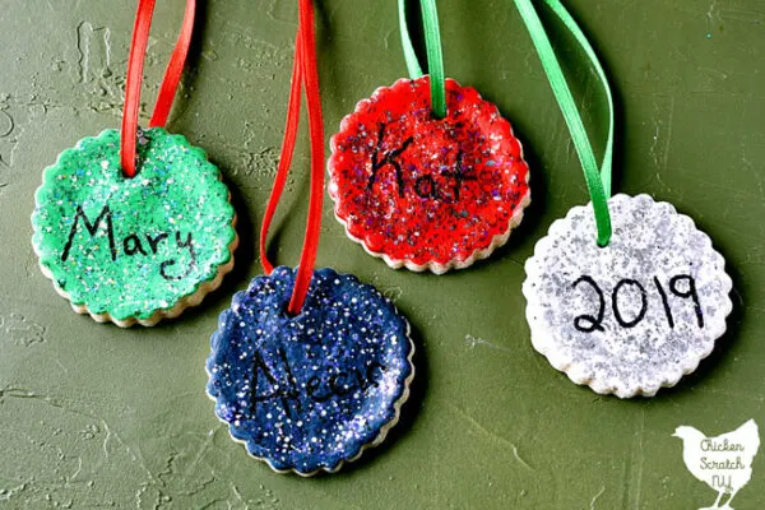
The salt dough ornament located at (627, 297) has a depth from the camera of 49.3cm.
From where the picture was taken, the blue glitter ornament located at (309, 371) is about 48.7cm away.
The green glitter ornament located at (134, 227) appears at a camera distance of 50.4cm.
The red glitter ornament located at (427, 176) has a depth from the camera of 50.9cm.
Between the red glitter ornament located at (427, 176) and the blue glitter ornament located at (309, 371), the distance is 8.1cm.
